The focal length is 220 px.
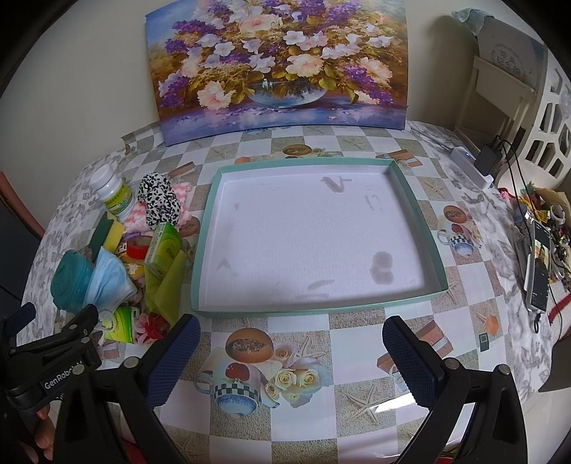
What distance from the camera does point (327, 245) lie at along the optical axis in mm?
272

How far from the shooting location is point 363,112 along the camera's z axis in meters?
0.402

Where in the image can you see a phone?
[537, 271]

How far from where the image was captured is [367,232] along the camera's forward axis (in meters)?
0.277

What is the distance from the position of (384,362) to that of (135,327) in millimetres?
288

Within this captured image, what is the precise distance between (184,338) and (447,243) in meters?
0.338

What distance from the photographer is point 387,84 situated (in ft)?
1.138

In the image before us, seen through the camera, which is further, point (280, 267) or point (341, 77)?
point (341, 77)

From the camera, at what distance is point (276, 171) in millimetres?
335

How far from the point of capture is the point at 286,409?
7.14 inches

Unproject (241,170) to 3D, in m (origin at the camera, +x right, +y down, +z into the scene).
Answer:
(-0.078, -0.130, 0.331)

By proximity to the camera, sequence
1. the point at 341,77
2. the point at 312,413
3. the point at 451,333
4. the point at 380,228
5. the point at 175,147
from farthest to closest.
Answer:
1. the point at 175,147
2. the point at 341,77
3. the point at 380,228
4. the point at 451,333
5. the point at 312,413

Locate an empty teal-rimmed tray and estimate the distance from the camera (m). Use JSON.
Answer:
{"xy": [434, 250], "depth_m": 0.233}

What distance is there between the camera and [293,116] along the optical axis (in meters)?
0.415

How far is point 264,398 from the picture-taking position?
18.9cm

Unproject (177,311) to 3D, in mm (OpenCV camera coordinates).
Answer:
(-135, 71, 232)

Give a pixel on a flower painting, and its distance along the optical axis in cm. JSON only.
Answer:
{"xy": [278, 68], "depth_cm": 33.6}

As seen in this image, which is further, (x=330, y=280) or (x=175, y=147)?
(x=175, y=147)

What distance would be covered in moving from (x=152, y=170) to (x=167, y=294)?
1.088 feet

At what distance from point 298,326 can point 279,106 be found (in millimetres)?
431
